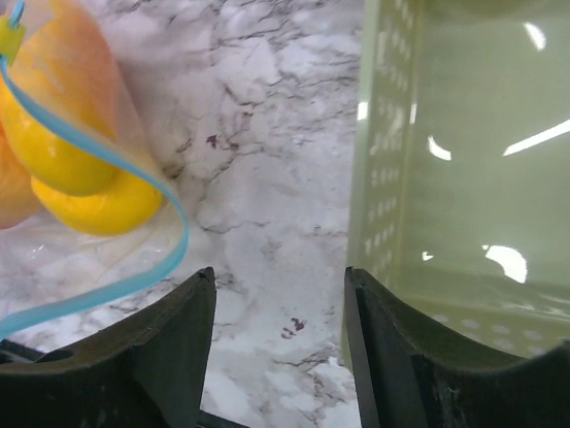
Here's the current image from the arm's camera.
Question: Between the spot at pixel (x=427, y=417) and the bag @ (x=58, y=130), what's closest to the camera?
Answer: The spot at pixel (x=427, y=417).

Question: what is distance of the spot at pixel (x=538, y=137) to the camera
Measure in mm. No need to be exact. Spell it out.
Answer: Two hundred one millimetres.

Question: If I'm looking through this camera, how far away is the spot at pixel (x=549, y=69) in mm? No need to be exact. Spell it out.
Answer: One hundred ninety-six millimetres.

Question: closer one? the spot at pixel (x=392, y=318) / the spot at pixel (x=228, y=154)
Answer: The spot at pixel (x=392, y=318).

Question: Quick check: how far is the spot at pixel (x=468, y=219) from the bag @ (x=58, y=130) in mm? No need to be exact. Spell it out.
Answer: Two hundred six millimetres.

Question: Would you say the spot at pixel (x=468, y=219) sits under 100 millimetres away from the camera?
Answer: No.

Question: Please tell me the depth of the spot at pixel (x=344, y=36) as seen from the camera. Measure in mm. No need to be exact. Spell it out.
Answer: Two hundred thirty-three millimetres.

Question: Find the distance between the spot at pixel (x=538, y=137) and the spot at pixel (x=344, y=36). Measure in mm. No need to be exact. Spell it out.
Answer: One hundred eighteen millimetres.

